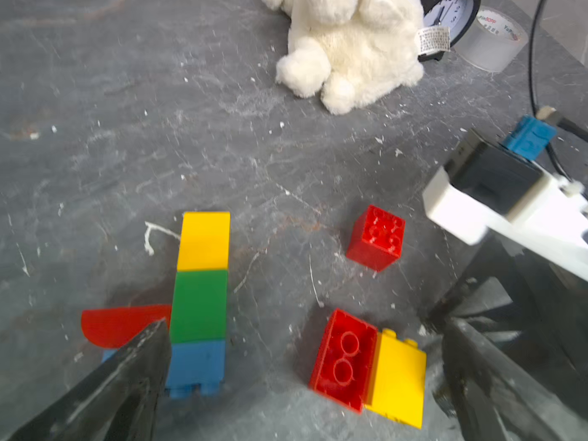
Query: How far in front of the tool tip does the plush toy sit along the gripper's pointing direction, ignoring sideways offset? Reply in plain English.
Result: Still 0.244 metres.
Query: Shift the hand to face the yellow brick at pixel (394,397): how much over and up or down? Reply in plain English.
Result: The move is 0.054 metres to the right and 0.099 metres down.
Query: Robot, how far forward along the gripper's axis is the yellow brick at pixel (394,397) from your fingertips? Reply in plain English.
Result: Approx. 0.035 metres.
Query: side-to-side offset of the plush toy from fingertips
Reply in plain English.
Result: 0.047 metres to the right, approximately.
Query: As seen by the hand camera, should the hand move up or down to line up on the plush toy? Reply in plain English.
Result: Up, in its own frame.
